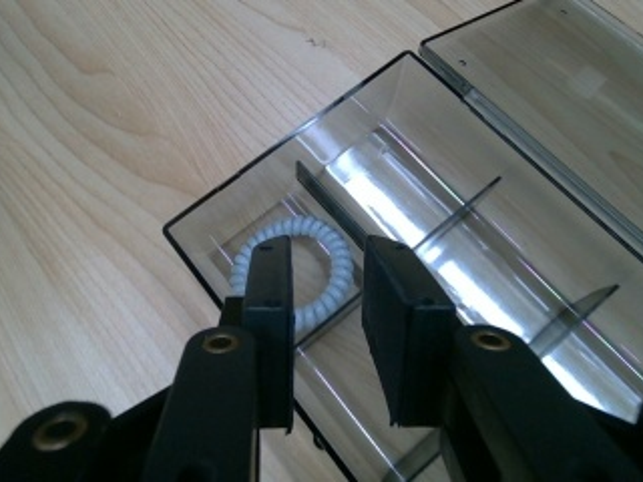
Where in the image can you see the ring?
(298,272)

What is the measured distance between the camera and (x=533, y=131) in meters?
0.22

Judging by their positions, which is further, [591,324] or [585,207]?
[591,324]

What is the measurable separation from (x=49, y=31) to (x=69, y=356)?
18.7 centimetres

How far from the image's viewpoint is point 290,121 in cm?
22.2

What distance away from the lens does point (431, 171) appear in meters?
0.21

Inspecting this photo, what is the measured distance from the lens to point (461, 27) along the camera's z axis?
231 mm

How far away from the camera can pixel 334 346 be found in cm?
18.7

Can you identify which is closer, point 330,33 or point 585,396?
point 585,396

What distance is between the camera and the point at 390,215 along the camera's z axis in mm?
207

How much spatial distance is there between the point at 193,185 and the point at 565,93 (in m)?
0.19

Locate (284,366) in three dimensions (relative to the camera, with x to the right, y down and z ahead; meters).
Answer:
(-0.007, 0.022, 0.076)

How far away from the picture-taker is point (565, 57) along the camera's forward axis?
23.4 cm

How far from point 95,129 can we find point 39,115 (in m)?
0.03

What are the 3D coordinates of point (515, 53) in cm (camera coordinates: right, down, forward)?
(10.0, -9.8, 23.4)

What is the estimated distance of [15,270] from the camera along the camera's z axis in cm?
19.6

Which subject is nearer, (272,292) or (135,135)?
(272,292)

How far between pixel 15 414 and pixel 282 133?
0.18 metres
